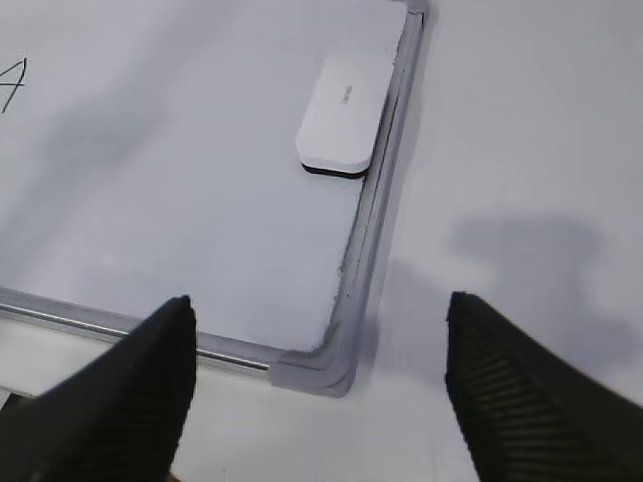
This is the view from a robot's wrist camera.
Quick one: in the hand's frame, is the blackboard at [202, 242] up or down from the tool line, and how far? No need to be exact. It's 4 inches down.
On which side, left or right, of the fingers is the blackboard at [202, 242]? Left!
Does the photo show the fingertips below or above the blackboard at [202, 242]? The fingertips appear below the blackboard at [202, 242] in the photo.
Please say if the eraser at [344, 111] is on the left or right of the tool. Pretty sure it's right.
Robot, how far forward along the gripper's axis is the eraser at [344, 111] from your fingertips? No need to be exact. 12 inches.
